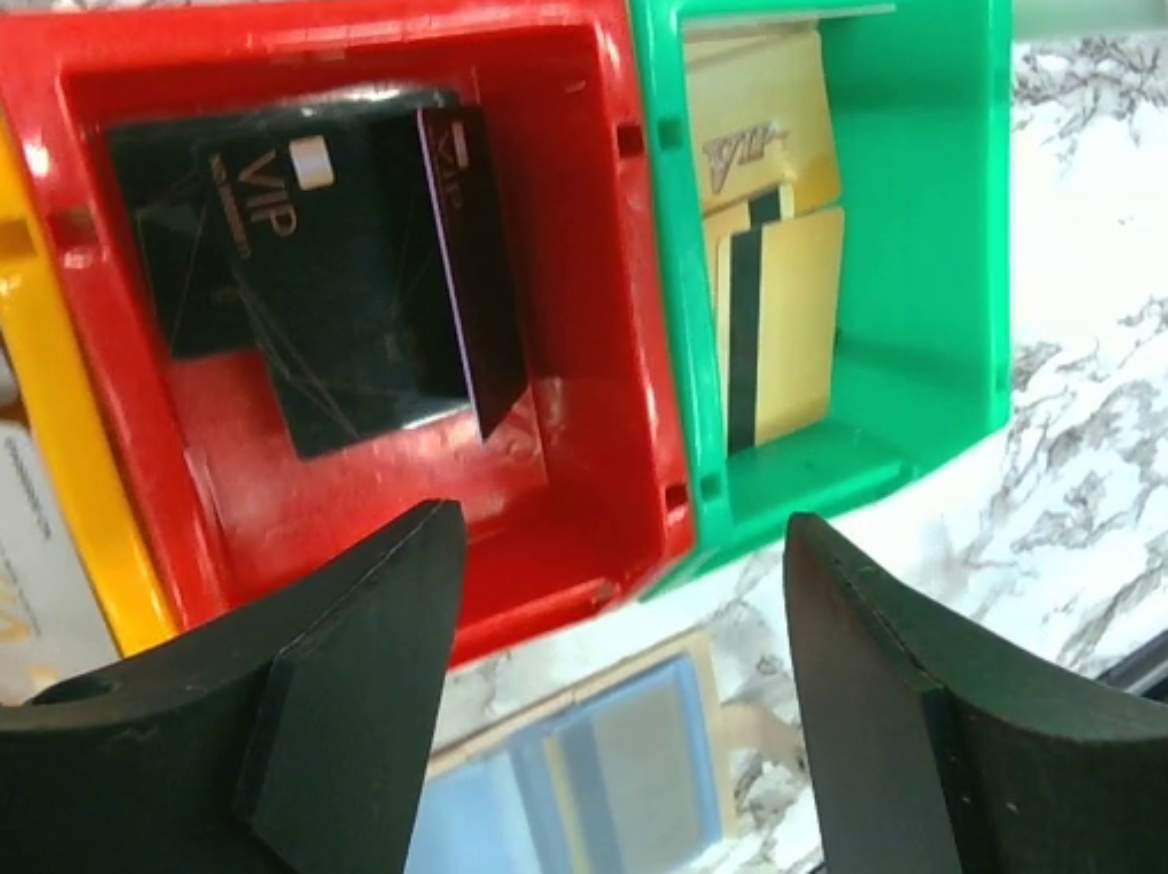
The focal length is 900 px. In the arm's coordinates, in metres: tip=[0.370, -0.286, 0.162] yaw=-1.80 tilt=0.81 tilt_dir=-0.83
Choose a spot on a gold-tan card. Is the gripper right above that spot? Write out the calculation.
Gold-tan card: pixel (756, 88)
Where the gripper would land: (407, 400)
Error right in the image ~ 0.113 m
Error up in the image ~ 0.088 m
Image right, in the arm's axes = (cos(yaw), sin(yaw)) = (cos(-1.80), sin(-1.80)) = (-0.227, -0.974)
Image up, in the arm's axes = (-sin(yaw), cos(yaw)) = (0.974, -0.227)
Move = error right * image right + error up * image up = 0.113 * (-0.227, -0.974) + 0.088 * (0.974, -0.227) = (0.060, -0.130) m
Target = tip + move = (0.370, -0.286) + (0.060, -0.130) = (0.430, -0.416) m
Length of the move = sqrt(0.060**2 + (-0.130)**2) = 0.143 m
Lined up (within 0.02 m)? 0.143 >= 0.02, so no
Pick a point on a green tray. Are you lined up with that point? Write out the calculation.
Green tray: pixel (919, 60)
Where the gripper would land: (407, 400)
Error right in the image ~ 0.148 m
Error up in the image ~ 0.094 m
Image right, in the arm's axes = (cos(yaw), sin(yaw)) = (cos(-1.80), sin(-1.80)) = (-0.227, -0.974)
Image up, in the arm's axes = (-sin(yaw), cos(yaw)) = (0.974, -0.227)
Move = error right * image right + error up * image up = 0.148 * (-0.227, -0.974) + 0.094 * (0.974, -0.227) = (0.058, -0.165) m
Target = tip + move = (0.370, -0.286) + (0.058, -0.165) = (0.428, -0.451) m
Length of the move = sqrt(0.058**2 + (-0.165)**2) = 0.175 m
Lined up (within 0.02 m)? 0.175 >= 0.02, so no
